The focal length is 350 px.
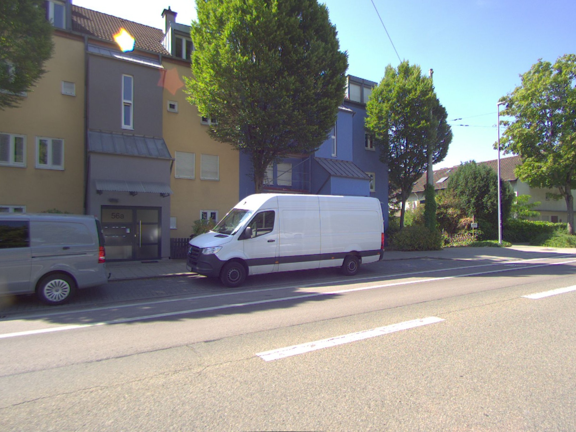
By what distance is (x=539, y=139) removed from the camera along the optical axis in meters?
30.5

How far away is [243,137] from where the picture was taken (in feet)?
50.1

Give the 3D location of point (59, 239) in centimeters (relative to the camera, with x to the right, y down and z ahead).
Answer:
(-496, 49, 769)

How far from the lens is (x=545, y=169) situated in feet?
89.6

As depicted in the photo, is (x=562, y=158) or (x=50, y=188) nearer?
(x=50, y=188)

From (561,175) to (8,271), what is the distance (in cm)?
4032

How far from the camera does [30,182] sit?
1408cm

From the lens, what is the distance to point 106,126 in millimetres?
14534

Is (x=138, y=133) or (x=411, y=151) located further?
(x=411, y=151)

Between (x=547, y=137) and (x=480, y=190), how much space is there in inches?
305

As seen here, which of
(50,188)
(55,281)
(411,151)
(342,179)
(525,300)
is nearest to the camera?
(525,300)

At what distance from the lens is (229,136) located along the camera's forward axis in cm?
1565

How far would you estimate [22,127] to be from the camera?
1396cm

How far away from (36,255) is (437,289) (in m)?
8.70

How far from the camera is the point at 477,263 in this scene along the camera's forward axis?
14.6m

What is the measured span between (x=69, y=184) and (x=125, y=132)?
3.11 m

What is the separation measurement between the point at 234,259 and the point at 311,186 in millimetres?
11252

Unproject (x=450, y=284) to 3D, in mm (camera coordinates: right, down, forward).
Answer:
(3972, 1611, 8658)

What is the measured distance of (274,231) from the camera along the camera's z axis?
34.6ft

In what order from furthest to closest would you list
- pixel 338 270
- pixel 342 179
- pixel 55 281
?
pixel 342 179
pixel 338 270
pixel 55 281

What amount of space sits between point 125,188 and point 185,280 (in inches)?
198

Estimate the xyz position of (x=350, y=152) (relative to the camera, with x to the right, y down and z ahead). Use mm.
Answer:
(3788, -3728, 21670)

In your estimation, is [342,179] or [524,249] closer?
[342,179]
